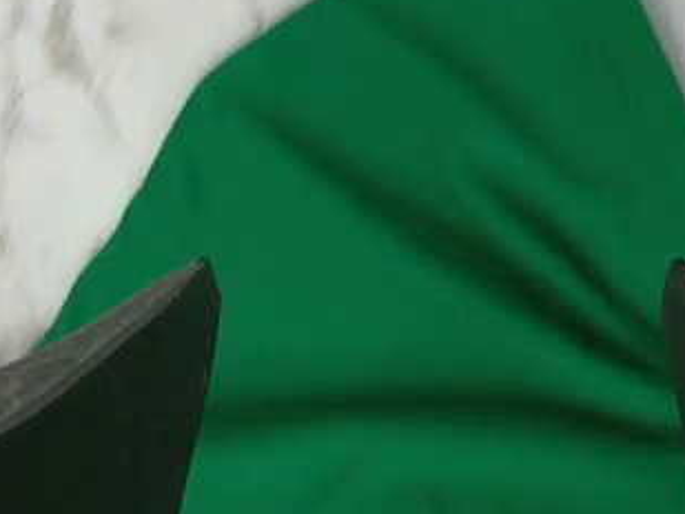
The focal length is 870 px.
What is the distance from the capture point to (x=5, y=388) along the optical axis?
0.100 m

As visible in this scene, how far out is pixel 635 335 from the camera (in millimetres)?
255

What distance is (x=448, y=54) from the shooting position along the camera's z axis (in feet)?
0.816

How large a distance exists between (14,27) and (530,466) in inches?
8.94

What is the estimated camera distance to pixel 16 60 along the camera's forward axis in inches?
12.05

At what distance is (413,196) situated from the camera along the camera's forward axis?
0.267 metres

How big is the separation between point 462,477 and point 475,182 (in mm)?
102

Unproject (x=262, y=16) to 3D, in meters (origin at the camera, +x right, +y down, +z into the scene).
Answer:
(-0.025, -0.075, 0.268)

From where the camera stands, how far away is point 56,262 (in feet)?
1.078

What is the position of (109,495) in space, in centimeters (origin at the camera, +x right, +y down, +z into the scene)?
(-2.7, 2.8, 10.9)

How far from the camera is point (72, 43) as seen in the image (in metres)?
0.296

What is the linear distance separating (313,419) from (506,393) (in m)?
0.068

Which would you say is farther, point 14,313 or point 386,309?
point 14,313

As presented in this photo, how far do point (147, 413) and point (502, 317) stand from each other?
0.549 ft

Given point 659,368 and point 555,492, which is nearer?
point 659,368

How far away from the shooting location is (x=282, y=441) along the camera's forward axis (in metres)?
0.309

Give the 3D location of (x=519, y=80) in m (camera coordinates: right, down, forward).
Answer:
(0.051, -0.051, 0.244)

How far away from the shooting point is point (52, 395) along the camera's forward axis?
0.317ft

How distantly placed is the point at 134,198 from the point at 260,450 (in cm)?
9.7

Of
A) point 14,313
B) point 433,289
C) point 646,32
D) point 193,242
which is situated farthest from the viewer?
point 14,313

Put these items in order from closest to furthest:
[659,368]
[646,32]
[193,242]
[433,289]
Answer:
[646,32] → [659,368] → [433,289] → [193,242]

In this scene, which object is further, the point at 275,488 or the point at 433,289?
the point at 275,488
